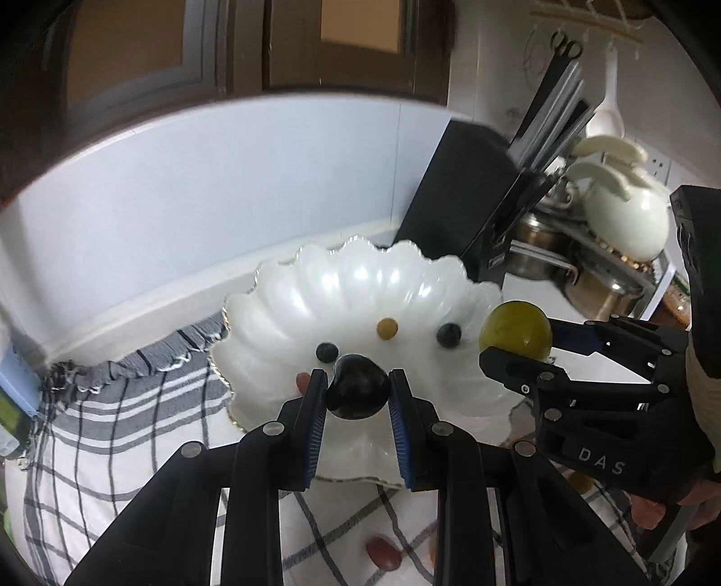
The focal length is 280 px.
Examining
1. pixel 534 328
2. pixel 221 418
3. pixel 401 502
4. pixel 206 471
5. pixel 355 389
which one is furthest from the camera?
pixel 221 418

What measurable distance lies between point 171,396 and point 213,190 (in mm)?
226

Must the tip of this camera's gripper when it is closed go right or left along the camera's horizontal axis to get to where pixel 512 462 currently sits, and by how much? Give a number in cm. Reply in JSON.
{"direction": "right", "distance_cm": 4.2}

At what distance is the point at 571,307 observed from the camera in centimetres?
37.0

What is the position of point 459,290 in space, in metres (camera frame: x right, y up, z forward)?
(0.118, 0.019, 0.304)

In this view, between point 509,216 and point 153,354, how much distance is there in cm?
44.1

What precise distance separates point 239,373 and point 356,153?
30.4 cm

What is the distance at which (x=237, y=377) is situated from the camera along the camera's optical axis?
0.204 meters

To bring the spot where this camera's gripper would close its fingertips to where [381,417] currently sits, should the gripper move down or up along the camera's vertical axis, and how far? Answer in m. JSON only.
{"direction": "down", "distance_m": 0.062}

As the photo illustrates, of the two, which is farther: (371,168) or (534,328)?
(371,168)

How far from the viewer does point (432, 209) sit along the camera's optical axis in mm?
330

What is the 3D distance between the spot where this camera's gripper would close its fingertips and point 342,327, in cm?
17.9

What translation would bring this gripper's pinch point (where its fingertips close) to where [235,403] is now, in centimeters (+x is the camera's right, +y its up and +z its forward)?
(-8.5, -3.3, 4.3)

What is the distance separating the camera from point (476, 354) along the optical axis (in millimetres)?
268

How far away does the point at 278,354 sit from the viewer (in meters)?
0.268

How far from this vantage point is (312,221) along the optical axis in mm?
360

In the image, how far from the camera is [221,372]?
0.190 meters

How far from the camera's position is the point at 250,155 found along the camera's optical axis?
0.845 ft

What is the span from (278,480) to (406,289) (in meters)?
0.292

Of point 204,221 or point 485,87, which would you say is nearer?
point 204,221

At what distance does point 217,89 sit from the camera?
26.7 cm

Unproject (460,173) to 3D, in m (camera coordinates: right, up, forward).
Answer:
(0.116, 0.150, 0.272)

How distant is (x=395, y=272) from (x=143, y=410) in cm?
33.6

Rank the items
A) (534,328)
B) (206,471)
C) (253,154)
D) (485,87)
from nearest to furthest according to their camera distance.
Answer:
(206,471), (534,328), (253,154), (485,87)

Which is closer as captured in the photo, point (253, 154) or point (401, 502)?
point (401, 502)

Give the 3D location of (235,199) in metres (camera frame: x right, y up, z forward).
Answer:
(-0.140, 0.122, 0.279)

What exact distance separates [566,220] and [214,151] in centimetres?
48.1
